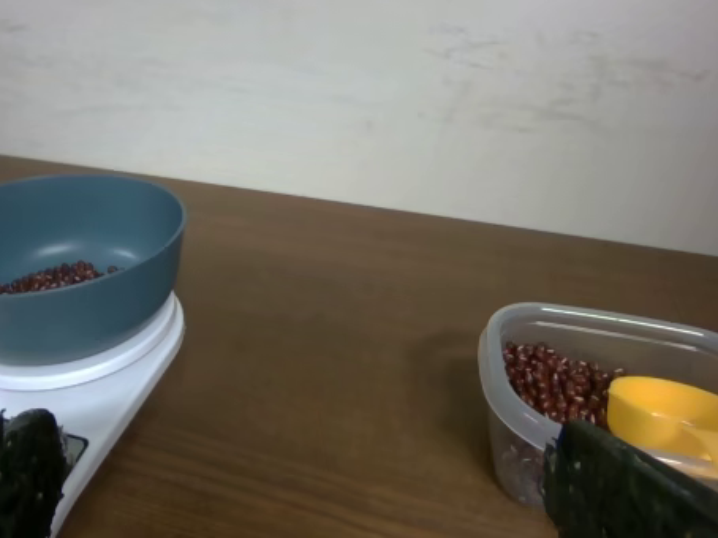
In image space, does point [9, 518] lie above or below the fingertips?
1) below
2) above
1
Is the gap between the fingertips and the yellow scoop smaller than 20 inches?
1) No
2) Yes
2
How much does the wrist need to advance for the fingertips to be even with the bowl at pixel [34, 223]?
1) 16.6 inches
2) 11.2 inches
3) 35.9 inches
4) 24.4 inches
2
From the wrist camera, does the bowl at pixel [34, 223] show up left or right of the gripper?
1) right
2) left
2
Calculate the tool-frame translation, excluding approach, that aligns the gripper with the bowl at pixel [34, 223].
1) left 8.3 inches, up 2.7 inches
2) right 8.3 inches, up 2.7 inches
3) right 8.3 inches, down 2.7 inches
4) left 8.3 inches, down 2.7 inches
4
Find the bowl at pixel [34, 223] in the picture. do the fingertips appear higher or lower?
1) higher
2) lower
2
